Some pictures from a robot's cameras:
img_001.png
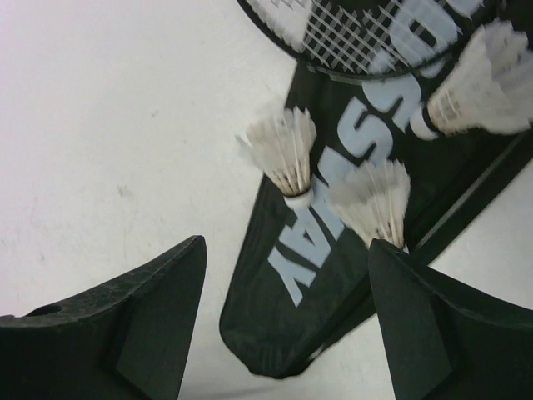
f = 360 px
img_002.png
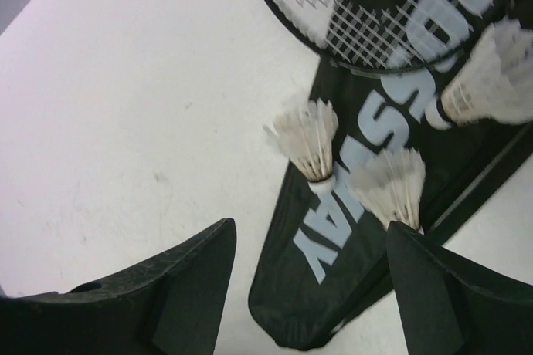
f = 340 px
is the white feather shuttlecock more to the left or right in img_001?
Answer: right
